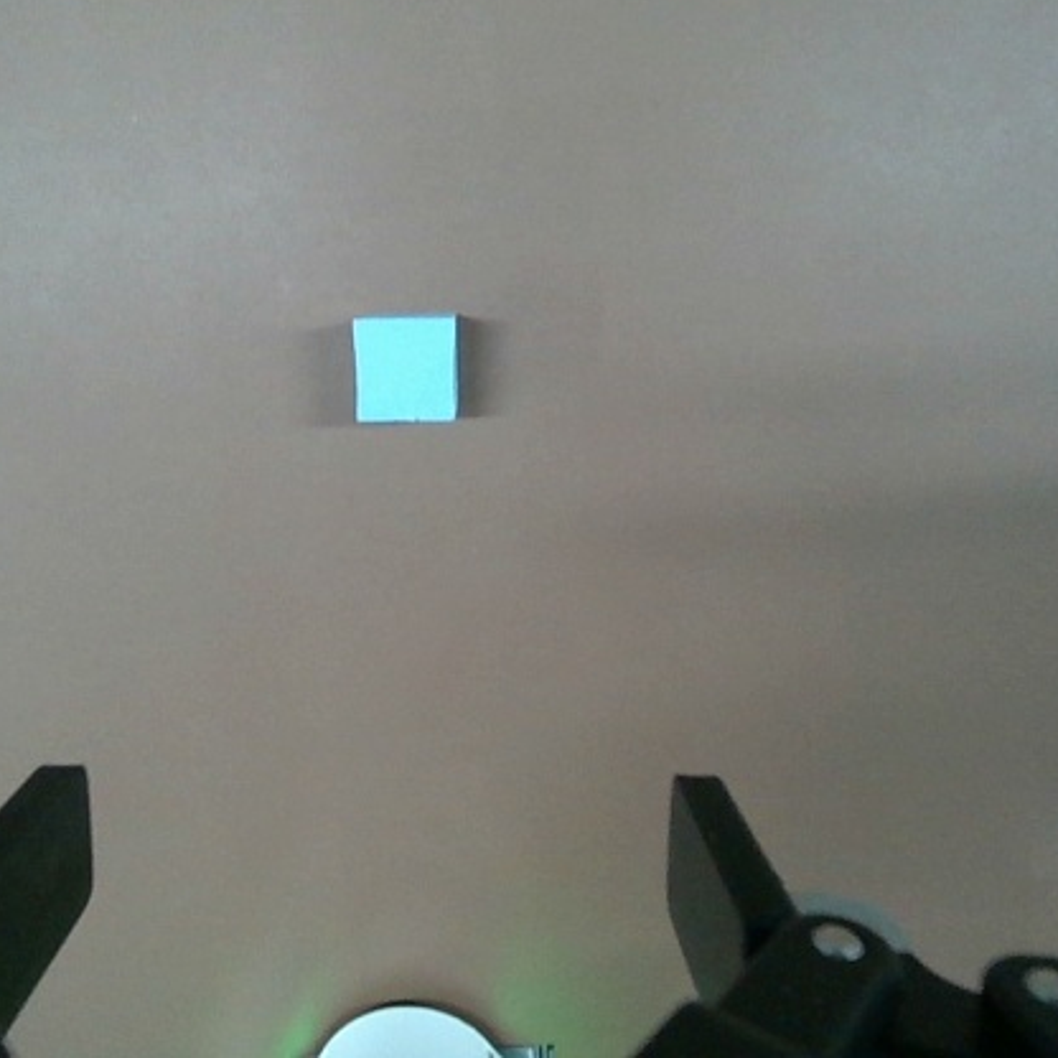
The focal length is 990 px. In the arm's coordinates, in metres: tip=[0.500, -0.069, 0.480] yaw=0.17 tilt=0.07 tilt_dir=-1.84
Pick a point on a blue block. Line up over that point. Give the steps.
Blue block: at (403, 367)
Going straight down, the gripper lands at: (449, 442)
Error right in the image ~ -0.025 m
Error up in the image ~ 0.052 m
Image right, in the arm's axes = (cos(yaw), sin(yaw)) = (cos(0.17), sin(0.17)) = (0.986, 0.169)
Image up, in the arm's axes = (-sin(yaw), cos(yaw)) = (-0.169, 0.986)
Move = error right * image right + error up * image up = -0.025 * (0.986, 0.169) + 0.052 * (-0.169, 0.986) = (-0.033, 0.047) m
Target = tip + move = (0.500, -0.069) + (-0.033, 0.047) = (0.467, -0.022) m
Distance to move = sqrt((-0.033)**2 + 0.047**2) = 0.057 m
Already lined up (within 0.02 m)? 0.057 >= 0.02, so no
